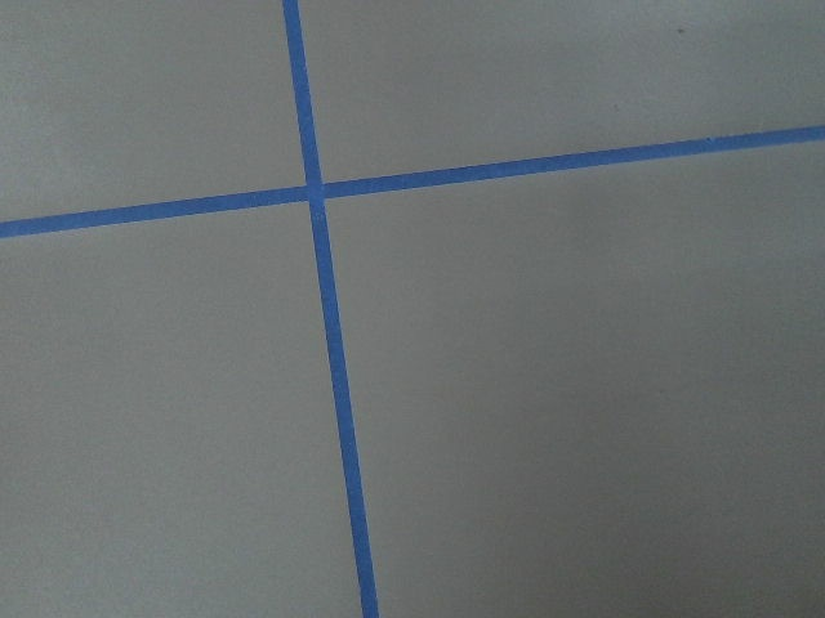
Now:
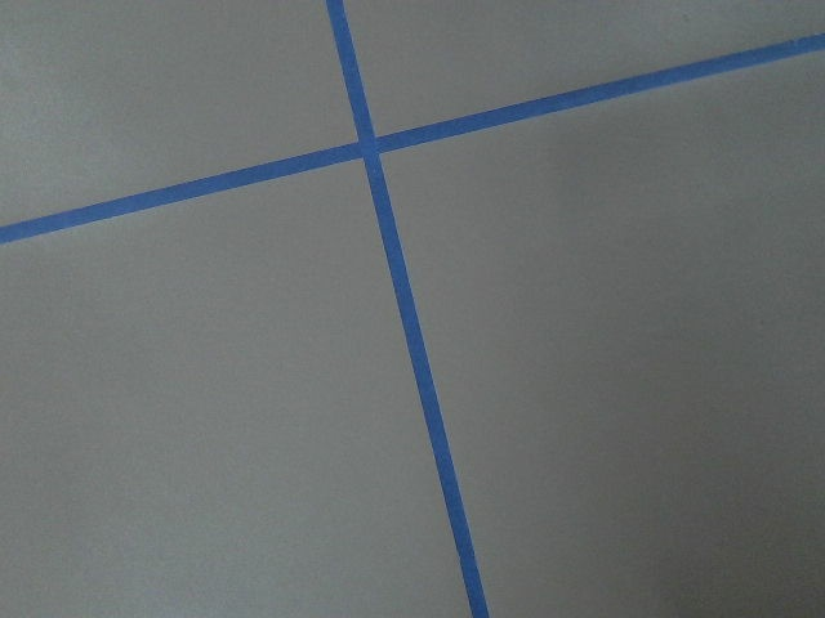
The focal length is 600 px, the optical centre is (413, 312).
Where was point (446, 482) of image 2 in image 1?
[356, 516]
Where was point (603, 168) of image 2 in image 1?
[530, 234]
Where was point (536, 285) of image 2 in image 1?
[459, 335]
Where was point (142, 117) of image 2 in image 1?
[102, 140]
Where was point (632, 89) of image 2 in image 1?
[562, 166]
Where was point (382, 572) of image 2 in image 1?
[284, 599]
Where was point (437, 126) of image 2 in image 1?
[381, 180]
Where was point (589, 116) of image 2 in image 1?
[521, 186]
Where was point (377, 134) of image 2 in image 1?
[324, 181]
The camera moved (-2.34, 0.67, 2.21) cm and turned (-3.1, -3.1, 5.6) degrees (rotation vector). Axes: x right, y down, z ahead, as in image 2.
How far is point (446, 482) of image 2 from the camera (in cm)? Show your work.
Match in image 1: (356, 516)
Lens distortion: small
With the camera's turn undone = (356, 516) rotated by (3.1, 3.1, -5.6) degrees = (407, 483)
Disparity in x = 407 - 446 = -39 px
Pixels from centre = 407 - 413 = -6 px
Depth = (focal length × move right - pixels from centre × move ahead) / disparity = (600 × (-2.34) - (-6) × 2.21) / (-39) = (-1404 - (-13.26)) / (-39) = -1390.74 / (-39) = 35.7 cm
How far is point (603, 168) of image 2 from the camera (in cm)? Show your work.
Match in image 1: (530, 234)
Lens distortion: small
With the camera's turn undone = (530, 234) rotated by (3.1, 3.1, -5.6) degrees = (555, 187)
Disparity in x = 555 - 603 = -48 px
Pixels from centre = 555 - 413 = 142 px
Depth = (focal length × move right - pixels from centre × move ahead) / disparity = (600 × (-2.34) - 142 × 2.21) / (-48) = (-1404 - 313.82) / (-48) = -1717.82 / (-48) = 35.8 cm
